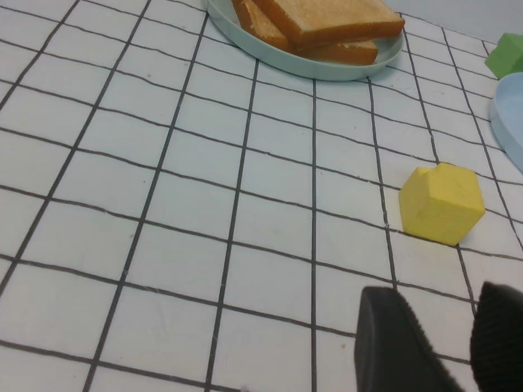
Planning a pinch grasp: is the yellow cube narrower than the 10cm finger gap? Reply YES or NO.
YES.
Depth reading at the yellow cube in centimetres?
~30cm.
